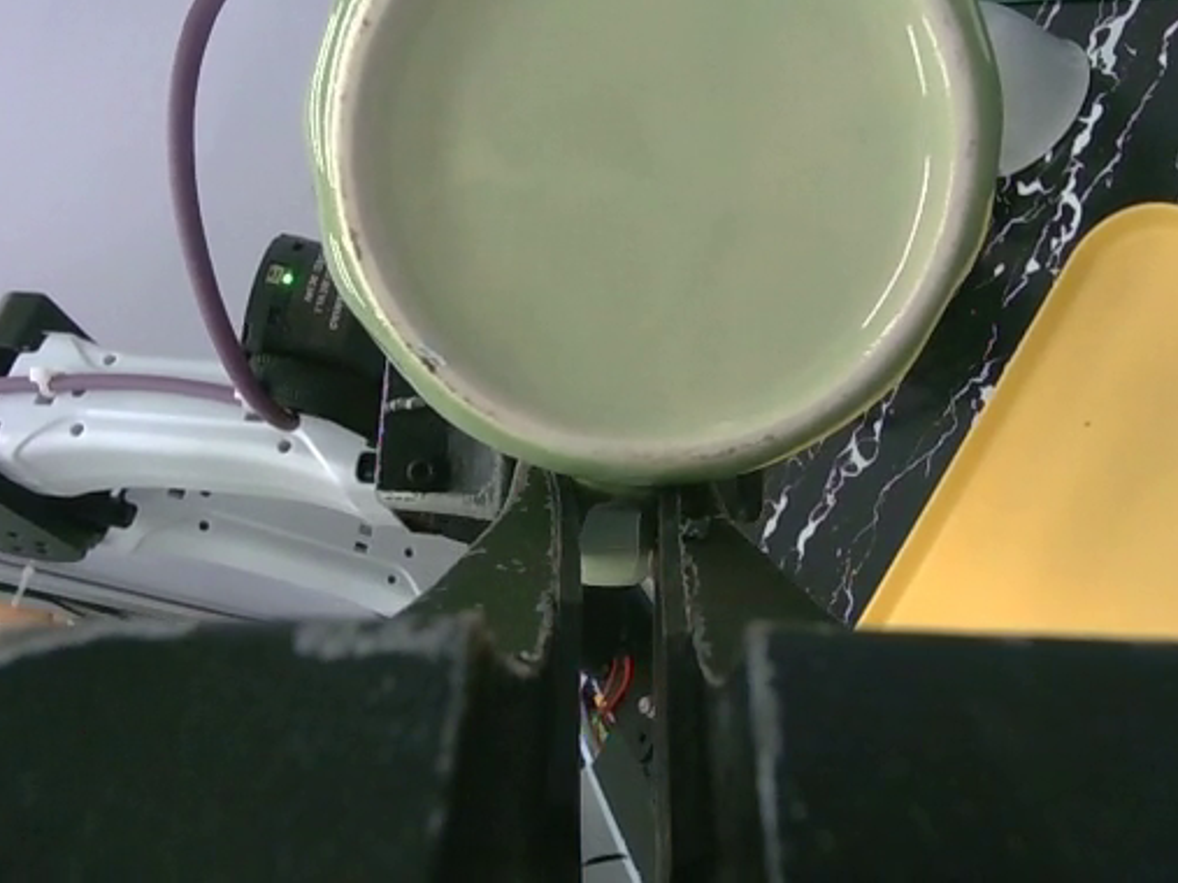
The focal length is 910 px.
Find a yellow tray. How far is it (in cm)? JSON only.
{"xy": [1160, 475], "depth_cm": 36.2}
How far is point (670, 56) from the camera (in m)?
0.11
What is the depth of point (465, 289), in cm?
11.0
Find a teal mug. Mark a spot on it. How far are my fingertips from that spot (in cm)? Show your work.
Where the fingertips would meet: pixel (623, 454), depth ~ 14.9 cm
Teal mug: pixel (658, 103), depth ~ 10.7 cm
Ahead = object depth - fingertip depth = 10.7 - 14.9 = -4.2 cm
Right of the fingertips ~ 0.5 cm
Down from the fingertips ~ -4.7 cm
Straight-line distance = sqrt(ahead**2 + right**2 + down**2) = sqrt((-4.2)**2 + 0.5**2 + (-4.7)**2) = 6.3 cm
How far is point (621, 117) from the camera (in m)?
0.11
